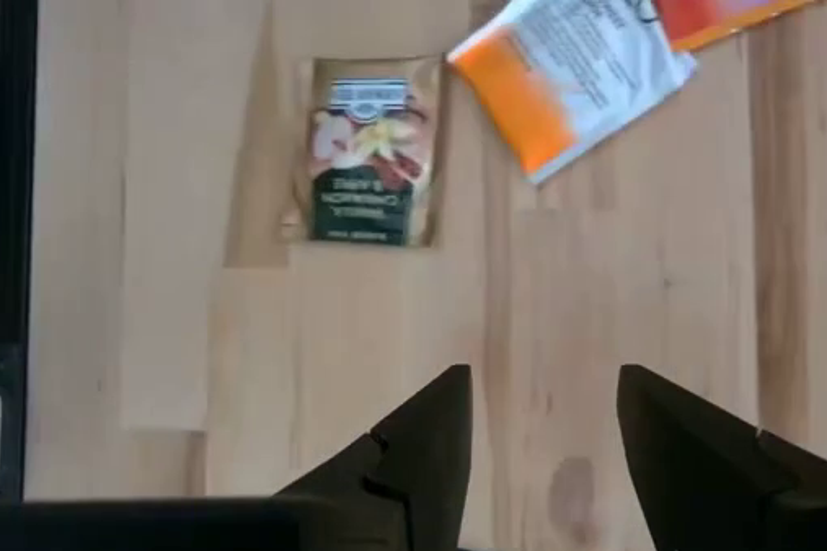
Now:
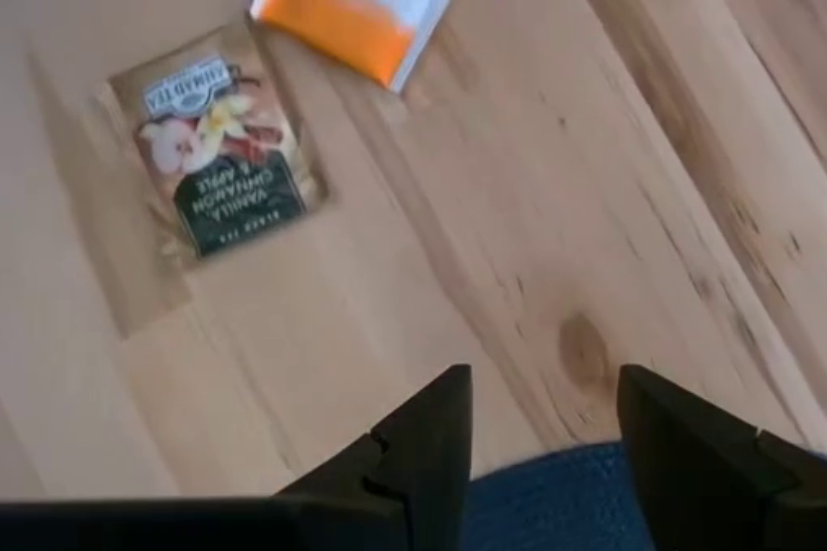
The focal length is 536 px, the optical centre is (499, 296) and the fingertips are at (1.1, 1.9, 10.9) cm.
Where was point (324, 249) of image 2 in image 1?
[406, 285]
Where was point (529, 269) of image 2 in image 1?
[563, 393]
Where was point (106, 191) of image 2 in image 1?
[269, 147]
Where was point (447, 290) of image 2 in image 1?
[486, 378]
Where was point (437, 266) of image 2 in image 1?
[489, 353]
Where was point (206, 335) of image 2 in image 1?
[284, 305]
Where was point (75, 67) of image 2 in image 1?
[297, 36]
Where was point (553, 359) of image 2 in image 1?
[543, 485]
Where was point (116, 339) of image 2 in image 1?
[221, 267]
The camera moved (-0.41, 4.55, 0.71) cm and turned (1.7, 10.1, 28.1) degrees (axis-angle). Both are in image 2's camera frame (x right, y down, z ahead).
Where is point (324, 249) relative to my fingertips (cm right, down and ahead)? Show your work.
Same point in image 1: (406, 285)
Lens distortion: small
Without the rotation = (406, 285) rotated by (-1.7, -10.1, -28.1) degrees = (318, 371)
Parallax in y = 371 - 249 = 122 px
Pixels from centre = 371 - 296 = 75 px
Depth = (focal length * move down - pixels from centre * move ahead) / parallax = (536 * 4.55 - 75 * 0.71) / 122 = (2438.8 - 53.25) / 122 = 2385.55 / 122 = 19.6 cm
Right of the camera = (x - centre x) * depth / focal length = (324 - 499) * 19.6 / 536 = -6.4 cm
Down from the camera = (y - centre y) * depth / focal length = (249 - 296) * 19.6 / 536 = -1.7 cm
From the fingertips = (right, down, depth) - fingertips = (-6.4, -1.7, 19.6) - (1.1, 1.9, 10.9) = (-7.5, -3.6, 8.7) cm
Would closing now pinch that exact spot? no
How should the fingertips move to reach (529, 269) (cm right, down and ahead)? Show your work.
Same point in image 1: (563, 393)
Lens distortion: small
Without the rotation = (563, 393) rotated by (-1.7, -10.1, -28.1) degrees = (514, 389)
Parallax in y = 389 - 269 = 120 px
Pixels from centre = 389 - 296 = 93 px
Depth = (focal length * move down - pixels from centre * move ahead) / parallax = (536 * 4.55 - 93 * 0.71) / 120 = (2438.8 - 66.03) / 120 = 2372.77 / 120 = 19.8 cm
Right of the camera = (x - centre x) * depth / focal length = (529 - 499) * 19.8 / 536 = 1.1 cm
Down from the camera = (y - centre y) * depth / focal length = (269 - 296) * 19.8 / 536 = -1.0 cm
From the fingertips = (right, down, depth) - fingertips = (1.1, -1.0, 19.8) - (1.1, 1.9, 10.9) = (0.0, -2.9, 8.9) cm
Would closing now pinch that exact spot? no
